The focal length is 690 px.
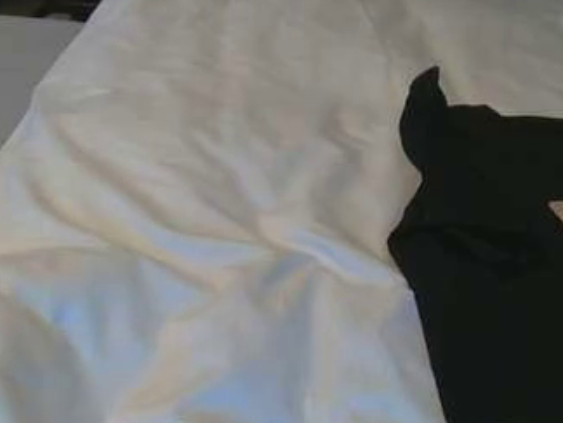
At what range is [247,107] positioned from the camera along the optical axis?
75.1 centimetres

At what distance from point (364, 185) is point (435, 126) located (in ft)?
0.330

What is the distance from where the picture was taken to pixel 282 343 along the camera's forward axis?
0.429 meters

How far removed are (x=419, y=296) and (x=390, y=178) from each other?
0.198 m

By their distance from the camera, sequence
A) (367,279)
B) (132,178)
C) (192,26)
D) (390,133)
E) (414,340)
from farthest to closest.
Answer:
(192,26) → (390,133) → (132,178) → (367,279) → (414,340)

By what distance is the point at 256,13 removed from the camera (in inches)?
42.69

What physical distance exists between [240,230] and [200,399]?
0.185 meters

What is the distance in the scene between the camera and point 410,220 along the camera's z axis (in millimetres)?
551

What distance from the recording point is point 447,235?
53.2 centimetres

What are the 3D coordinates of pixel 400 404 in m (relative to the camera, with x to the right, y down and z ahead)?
(0.070, 0.113, 0.390)

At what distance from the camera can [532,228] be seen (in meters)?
0.578

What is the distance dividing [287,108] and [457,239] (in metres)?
0.301

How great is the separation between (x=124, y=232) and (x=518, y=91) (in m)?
0.593

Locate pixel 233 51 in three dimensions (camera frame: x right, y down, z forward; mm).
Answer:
(-62, -207, 925)

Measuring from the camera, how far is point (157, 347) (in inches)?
17.25

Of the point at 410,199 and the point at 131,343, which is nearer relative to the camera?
the point at 131,343

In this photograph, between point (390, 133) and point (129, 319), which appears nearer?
point (129, 319)

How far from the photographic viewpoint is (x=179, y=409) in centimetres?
37.7

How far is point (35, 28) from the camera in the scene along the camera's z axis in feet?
4.965

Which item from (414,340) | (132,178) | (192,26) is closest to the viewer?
(414,340)

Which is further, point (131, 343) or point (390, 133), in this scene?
point (390, 133)

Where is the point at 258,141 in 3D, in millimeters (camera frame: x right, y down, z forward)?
(-22, -66, 674)

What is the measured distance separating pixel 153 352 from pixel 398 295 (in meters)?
0.168
